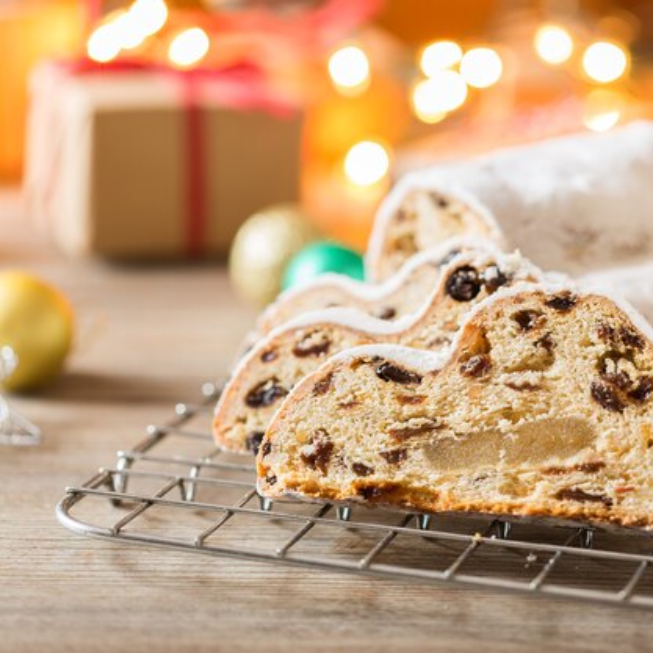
From where the picture was taken, the brown gift box at x=154, y=158 is about 104.0 cm away.
The wire cooling rack at x=459, y=547 sits 72.4 cm from the camera.
In camera coordinates, the red ribbon on gift at x=191, y=82 has a depth of 105.9 cm.
As for the small round ornament at x=268, y=251 and the point at x=559, y=442, the farther away is the small round ornament at x=268, y=251.
The estimated depth of the point at x=622, y=461 from the camera is 70.3 cm.
The point at x=633, y=259 lies at roughly 82.9 cm from the camera.
From the lens, the point at x=205, y=310 is about 98.7 cm away.
